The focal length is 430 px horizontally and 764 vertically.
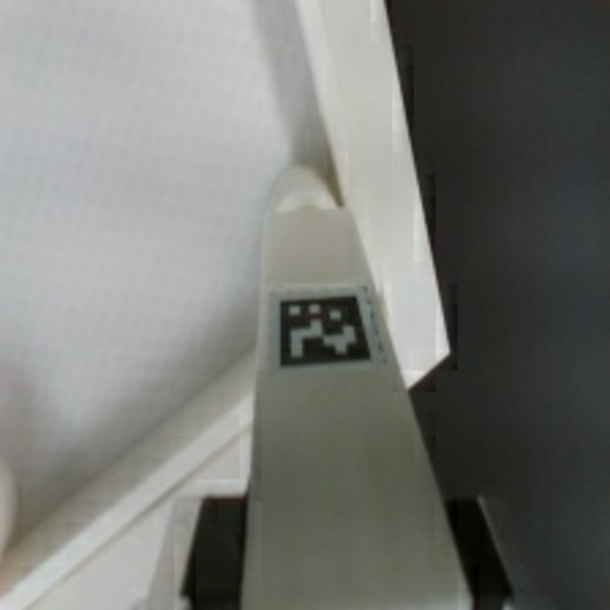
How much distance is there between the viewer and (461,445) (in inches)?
8.65

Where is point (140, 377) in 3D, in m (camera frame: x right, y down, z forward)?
(-0.075, 0.019, 0.191)

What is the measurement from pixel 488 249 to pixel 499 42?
0.168 feet

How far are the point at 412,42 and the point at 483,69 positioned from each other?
0.032 meters

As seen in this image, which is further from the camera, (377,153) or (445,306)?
(445,306)

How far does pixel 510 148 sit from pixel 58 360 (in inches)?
8.04

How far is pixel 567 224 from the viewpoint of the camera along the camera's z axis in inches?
7.96

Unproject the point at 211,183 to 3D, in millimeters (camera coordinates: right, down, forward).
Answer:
(-41, -27, 177)

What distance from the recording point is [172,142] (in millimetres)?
173

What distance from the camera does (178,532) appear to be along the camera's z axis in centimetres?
7.7

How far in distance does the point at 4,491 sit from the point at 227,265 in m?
0.114

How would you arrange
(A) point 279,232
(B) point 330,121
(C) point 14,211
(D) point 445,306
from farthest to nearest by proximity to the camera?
(D) point 445,306
(C) point 14,211
(B) point 330,121
(A) point 279,232

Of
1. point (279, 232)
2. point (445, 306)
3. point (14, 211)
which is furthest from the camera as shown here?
point (445, 306)

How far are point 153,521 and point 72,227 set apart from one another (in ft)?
0.248

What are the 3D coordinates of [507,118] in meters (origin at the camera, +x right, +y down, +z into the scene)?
(0.087, -0.045, 0.189)

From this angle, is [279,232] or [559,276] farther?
[559,276]

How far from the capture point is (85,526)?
179 mm

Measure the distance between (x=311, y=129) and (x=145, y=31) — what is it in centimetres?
6.7

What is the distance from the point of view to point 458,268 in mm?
200

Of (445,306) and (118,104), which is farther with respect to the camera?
(445,306)

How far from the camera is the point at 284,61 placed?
170 mm

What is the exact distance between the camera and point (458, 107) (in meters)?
0.185

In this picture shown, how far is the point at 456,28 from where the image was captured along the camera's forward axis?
17.9cm
